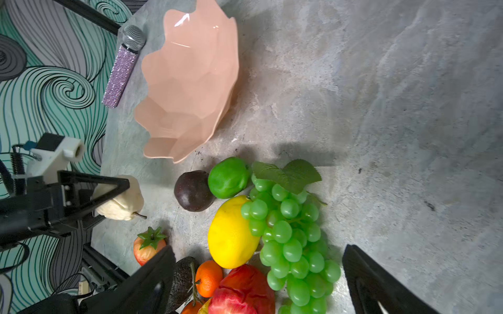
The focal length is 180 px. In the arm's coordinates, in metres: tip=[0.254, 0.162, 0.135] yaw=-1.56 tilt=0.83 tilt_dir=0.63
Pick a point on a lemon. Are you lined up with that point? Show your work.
Lemon: pixel (233, 244)
Spot straight below the gripper: (312, 222)
Offset right in the image ~ -0.079 m
Offset up in the image ~ -0.024 m
Image right, in the arm's axes = (cos(yaw), sin(yaw)) = (cos(-1.56), sin(-1.56)) = (0.011, -1.000)
Image up, in the arm's axes = (-sin(yaw), cos(yaw)) = (1.000, 0.011)
Move = offset right * image right + offset up * image up = -0.079 * (0.011, -1.000) + (-0.024) * (1.000, 0.011) = (-0.025, 0.079) m
Target = tip + move = (0.254, 0.162) + (-0.025, 0.079) = (0.229, 0.241) m
Distance to move = sqrt((-0.025)**2 + 0.079**2) = 0.083 m
Lined up (within 0.02 m)? 0.083 >= 0.02, so no
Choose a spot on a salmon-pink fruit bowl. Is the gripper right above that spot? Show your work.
Salmon-pink fruit bowl: pixel (191, 70)
Spot straight below the gripper: (312, 222)
Offset right in the image ~ -0.220 m
Offset up in the image ~ 0.246 m
Image right, in the arm's axes = (cos(yaw), sin(yaw)) = (cos(-1.56), sin(-1.56)) = (0.011, -1.000)
Image up, in the arm's axes = (-sin(yaw), cos(yaw)) = (1.000, 0.011)
Move = offset right * image right + offset up * image up = -0.220 * (0.011, -1.000) + 0.246 * (1.000, 0.011) = (0.244, 0.223) m
Target = tip + move = (0.254, 0.162) + (0.244, 0.223) = (0.498, 0.385) m
Distance to move = sqrt(0.244**2 + 0.223**2) = 0.331 m
Lined up (within 0.02 m)? 0.331 >= 0.02, so no
